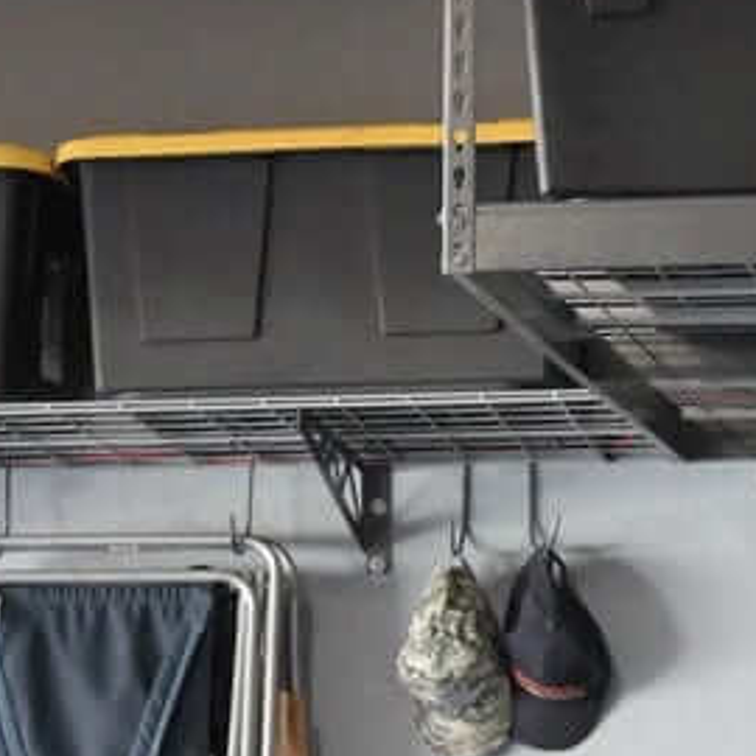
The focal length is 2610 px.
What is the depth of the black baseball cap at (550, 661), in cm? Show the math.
Edges: (545, 544), (568, 750)
True span ~ 26.8 cm
Apparent span = sqrt((568 - 545)**2 + (750 - 544)**2) = 207 px
Depth = focal length * true span / apparent span = 2610 * 26.8 / 207 = 337.9 cm
